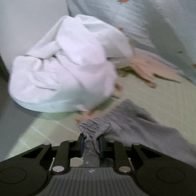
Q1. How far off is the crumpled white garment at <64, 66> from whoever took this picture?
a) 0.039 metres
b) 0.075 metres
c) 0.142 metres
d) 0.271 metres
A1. d) 0.271 metres

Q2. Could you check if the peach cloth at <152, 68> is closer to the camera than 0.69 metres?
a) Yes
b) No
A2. a) Yes

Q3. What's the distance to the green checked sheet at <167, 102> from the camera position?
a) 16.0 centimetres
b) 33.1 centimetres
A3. b) 33.1 centimetres

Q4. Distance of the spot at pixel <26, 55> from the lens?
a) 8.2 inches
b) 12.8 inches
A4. b) 12.8 inches

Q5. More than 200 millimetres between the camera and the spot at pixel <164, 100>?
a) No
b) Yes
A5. b) Yes

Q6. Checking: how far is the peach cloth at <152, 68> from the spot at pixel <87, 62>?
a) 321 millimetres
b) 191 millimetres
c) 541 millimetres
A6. a) 321 millimetres

